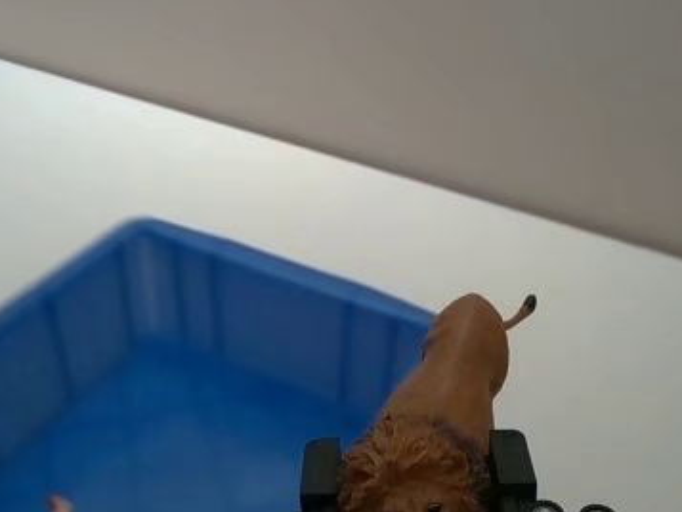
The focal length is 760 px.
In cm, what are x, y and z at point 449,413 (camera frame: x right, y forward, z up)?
(2.4, 16.3, -3.5)

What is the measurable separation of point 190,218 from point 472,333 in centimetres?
37.3

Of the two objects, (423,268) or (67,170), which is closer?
(423,268)

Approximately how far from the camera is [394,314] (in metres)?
0.34

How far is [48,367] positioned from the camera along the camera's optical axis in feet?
1.16

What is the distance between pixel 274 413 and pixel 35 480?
0.11m

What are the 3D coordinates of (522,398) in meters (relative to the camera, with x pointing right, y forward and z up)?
(0.097, 0.396, -0.076)

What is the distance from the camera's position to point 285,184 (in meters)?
0.57

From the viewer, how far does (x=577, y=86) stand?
49.9 centimetres

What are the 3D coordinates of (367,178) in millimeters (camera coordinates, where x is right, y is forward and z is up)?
(22, 582, 59)

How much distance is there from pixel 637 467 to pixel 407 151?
0.31 metres

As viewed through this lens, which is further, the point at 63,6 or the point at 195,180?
the point at 63,6

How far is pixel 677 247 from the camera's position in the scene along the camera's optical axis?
0.52 metres

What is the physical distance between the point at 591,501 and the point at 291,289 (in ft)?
0.57

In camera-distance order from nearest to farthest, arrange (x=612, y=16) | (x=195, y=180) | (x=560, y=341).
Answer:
(x=560, y=341)
(x=612, y=16)
(x=195, y=180)

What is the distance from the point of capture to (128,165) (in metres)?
0.58

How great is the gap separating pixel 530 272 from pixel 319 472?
14.01 inches

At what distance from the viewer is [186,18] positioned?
0.62 meters

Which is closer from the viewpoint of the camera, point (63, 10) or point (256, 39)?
point (256, 39)

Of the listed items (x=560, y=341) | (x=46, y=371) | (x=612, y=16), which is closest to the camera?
(x=46, y=371)

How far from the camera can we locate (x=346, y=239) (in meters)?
0.51

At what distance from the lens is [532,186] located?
1.811 feet

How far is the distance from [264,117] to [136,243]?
27.5 centimetres
